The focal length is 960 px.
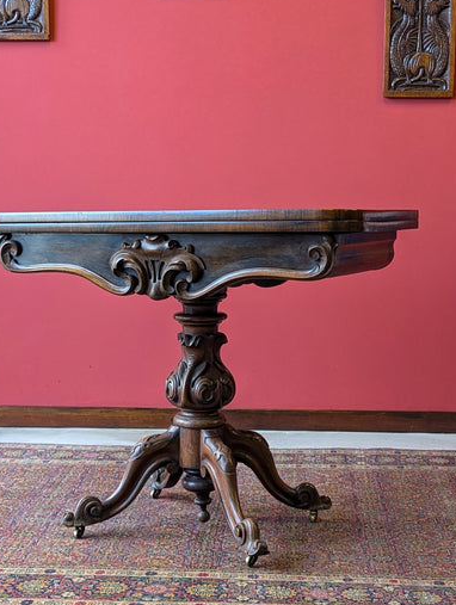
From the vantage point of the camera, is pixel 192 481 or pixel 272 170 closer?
pixel 192 481

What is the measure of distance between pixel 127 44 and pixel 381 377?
1683 millimetres

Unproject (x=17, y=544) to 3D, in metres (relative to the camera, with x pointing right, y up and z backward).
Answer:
(-0.57, -0.65, -2.56)

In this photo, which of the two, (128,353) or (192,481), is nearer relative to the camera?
(192,481)

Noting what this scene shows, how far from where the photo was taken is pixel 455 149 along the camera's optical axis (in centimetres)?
383

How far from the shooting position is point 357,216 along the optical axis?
2145 millimetres

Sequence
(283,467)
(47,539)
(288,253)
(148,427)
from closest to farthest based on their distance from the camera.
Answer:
(288,253) < (47,539) < (283,467) < (148,427)

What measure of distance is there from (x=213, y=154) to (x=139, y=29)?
578mm

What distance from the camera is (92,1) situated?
3859 mm

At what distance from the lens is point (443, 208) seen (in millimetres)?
3845

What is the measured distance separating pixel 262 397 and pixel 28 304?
1.04 meters

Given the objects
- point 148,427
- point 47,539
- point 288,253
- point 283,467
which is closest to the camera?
point 288,253

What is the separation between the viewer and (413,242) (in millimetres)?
3863

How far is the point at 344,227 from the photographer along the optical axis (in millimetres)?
2112

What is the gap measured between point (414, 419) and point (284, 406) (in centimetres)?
52

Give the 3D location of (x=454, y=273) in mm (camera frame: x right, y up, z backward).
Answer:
(897, 113, -3872)

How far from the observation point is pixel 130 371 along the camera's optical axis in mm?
3981

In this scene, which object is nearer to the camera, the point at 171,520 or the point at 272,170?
the point at 171,520

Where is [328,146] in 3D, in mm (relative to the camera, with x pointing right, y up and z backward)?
(398, 618, -3853)

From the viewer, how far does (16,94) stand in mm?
3912

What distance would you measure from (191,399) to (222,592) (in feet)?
1.83

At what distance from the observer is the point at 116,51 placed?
387 cm

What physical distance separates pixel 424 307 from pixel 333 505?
1.23 meters
